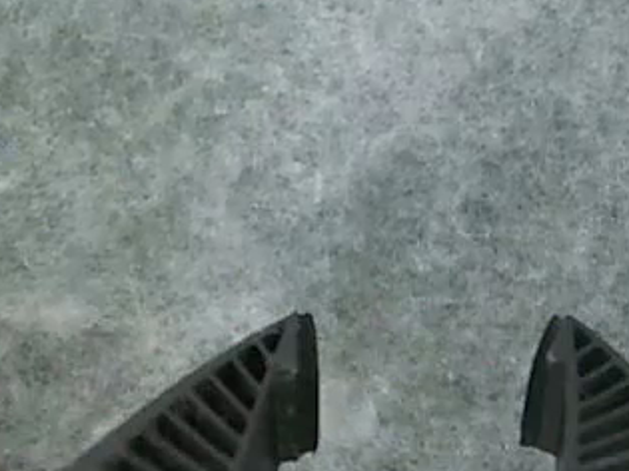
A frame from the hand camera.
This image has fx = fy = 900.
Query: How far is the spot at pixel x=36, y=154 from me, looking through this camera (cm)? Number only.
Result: 18.5
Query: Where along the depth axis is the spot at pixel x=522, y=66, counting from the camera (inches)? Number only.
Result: 7.2
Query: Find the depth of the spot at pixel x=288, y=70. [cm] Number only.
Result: 18.5
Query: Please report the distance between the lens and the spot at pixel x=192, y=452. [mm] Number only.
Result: 105
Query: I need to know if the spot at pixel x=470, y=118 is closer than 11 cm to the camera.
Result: no
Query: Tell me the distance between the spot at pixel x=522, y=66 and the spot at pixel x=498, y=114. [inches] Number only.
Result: 0.5
